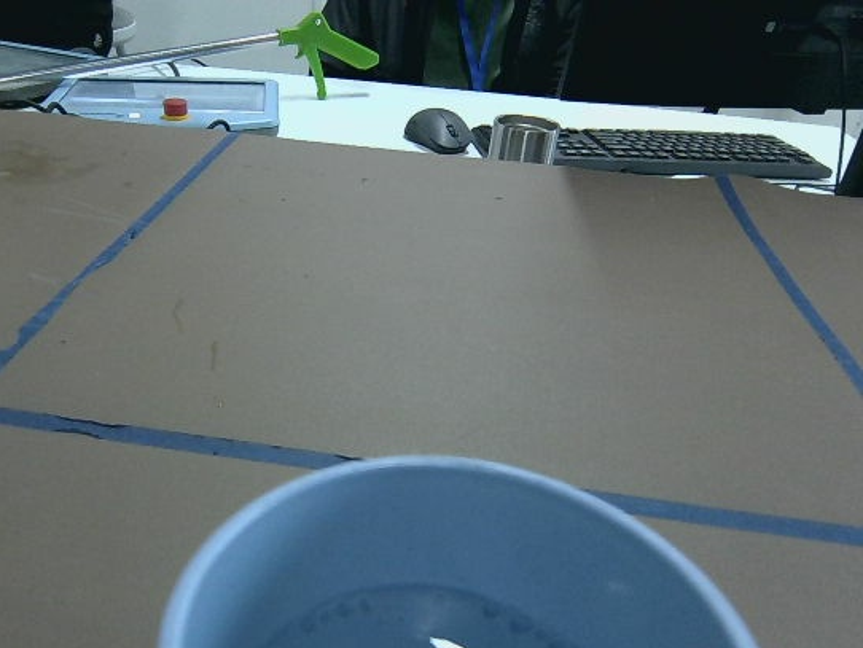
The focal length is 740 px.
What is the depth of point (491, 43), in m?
1.354
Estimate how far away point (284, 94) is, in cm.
112.9
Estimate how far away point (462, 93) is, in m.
1.213
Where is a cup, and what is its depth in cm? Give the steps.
Position in the image: (521, 139)
Opposite edges: (490, 134), (556, 143)
Span in the image = √((556 - 490)² + (143 - 134)²) = 67 px
True span ≈ 5.7 cm
Distance = focal length × true span / span in the image = 740 × 5.7 / 67 = 63.0 cm
